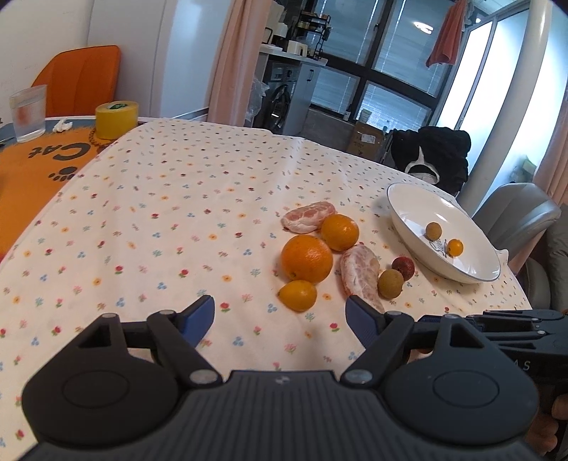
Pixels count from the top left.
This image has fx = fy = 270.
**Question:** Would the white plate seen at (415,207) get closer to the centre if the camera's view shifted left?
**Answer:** No

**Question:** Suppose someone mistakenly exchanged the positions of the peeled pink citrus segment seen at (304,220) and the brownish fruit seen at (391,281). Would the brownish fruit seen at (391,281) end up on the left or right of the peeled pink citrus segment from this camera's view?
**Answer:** Left

